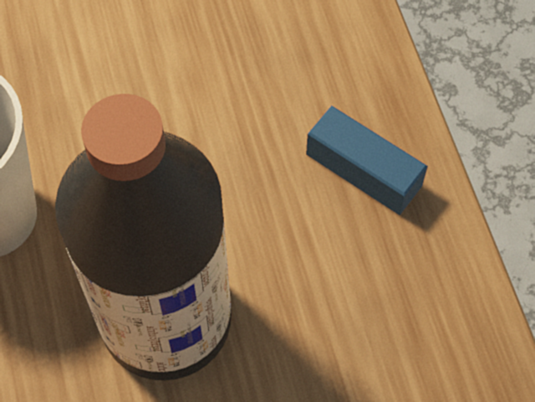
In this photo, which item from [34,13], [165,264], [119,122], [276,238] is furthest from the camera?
[34,13]

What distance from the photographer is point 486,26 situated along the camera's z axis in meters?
1.805

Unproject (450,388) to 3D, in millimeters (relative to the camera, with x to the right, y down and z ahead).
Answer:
(94, 96, 559)

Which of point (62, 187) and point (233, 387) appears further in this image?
point (233, 387)

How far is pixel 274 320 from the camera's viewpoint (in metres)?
0.576

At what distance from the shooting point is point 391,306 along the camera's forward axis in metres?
0.579

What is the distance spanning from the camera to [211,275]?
1.565 feet

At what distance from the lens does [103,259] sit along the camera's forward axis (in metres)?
0.435

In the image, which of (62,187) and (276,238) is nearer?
(62,187)

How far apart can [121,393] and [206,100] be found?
0.180 m

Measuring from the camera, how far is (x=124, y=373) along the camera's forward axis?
0.562 meters

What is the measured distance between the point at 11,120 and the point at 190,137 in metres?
0.115

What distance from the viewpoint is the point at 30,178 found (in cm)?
56.3

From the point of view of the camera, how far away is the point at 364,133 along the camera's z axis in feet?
1.957

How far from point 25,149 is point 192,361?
0.134 meters

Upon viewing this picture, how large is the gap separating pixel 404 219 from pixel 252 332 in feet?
0.350

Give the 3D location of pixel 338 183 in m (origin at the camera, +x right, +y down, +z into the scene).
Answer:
(0.040, -0.010, 0.612)

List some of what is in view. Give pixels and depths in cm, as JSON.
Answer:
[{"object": "block", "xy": [365, 160], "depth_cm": 58.9}]
